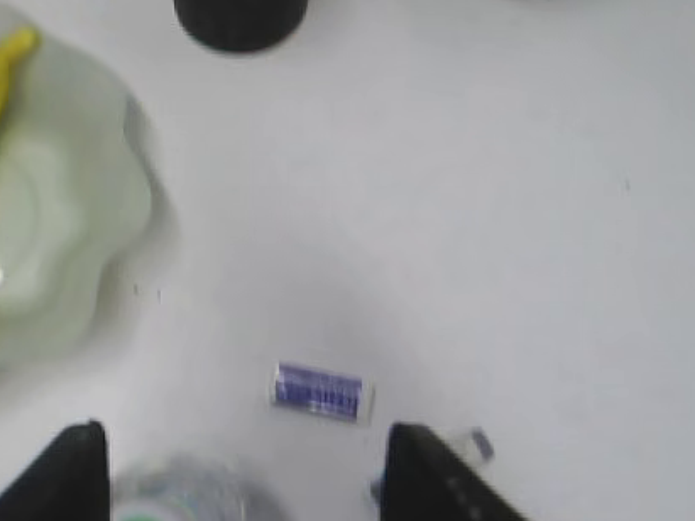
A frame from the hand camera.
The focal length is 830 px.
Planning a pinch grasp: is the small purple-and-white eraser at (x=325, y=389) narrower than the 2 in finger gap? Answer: Yes.
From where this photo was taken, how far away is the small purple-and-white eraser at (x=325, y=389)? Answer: 42.5 cm.
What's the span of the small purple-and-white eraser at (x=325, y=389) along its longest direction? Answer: 5.3 cm.
